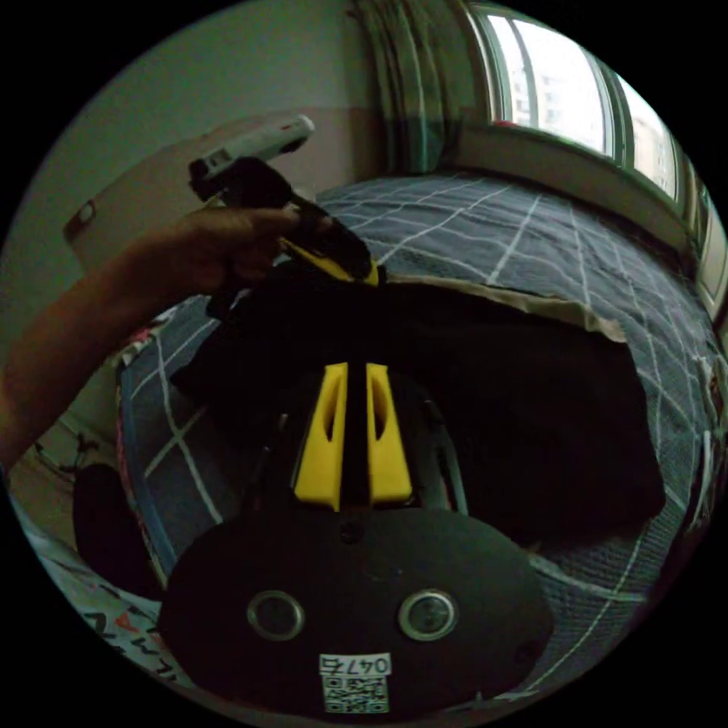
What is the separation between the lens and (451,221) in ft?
1.813

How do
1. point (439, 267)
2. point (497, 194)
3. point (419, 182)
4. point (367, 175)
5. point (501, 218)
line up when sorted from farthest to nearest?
point (367, 175)
point (419, 182)
point (497, 194)
point (501, 218)
point (439, 267)

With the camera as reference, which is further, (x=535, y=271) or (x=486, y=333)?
(x=535, y=271)

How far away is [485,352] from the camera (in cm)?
25.7

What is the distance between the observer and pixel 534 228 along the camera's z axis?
0.506 meters

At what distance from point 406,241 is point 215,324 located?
1.560ft

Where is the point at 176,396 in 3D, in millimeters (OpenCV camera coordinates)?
(-338, 55, 296)

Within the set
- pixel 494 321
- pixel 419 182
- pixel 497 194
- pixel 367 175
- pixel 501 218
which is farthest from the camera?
pixel 367 175

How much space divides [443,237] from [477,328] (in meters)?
0.330

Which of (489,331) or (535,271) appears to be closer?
(489,331)

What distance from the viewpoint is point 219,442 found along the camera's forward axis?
0.236 metres

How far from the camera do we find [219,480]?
0.207m

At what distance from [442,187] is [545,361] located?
1.196 meters

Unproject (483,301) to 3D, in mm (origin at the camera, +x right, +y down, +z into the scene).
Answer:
(187, -99, 299)

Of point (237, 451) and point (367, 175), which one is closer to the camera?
point (237, 451)

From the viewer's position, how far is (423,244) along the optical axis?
0.447 metres

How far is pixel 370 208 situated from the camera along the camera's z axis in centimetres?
74.0

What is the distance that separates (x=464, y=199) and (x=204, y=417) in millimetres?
1135

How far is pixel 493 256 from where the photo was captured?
0.403m

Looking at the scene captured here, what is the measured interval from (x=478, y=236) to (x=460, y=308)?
0.346 meters

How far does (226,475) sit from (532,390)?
39.1cm

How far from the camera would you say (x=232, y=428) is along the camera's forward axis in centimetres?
24.5

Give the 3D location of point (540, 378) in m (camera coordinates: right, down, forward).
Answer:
(0.226, 0.017, 0.220)
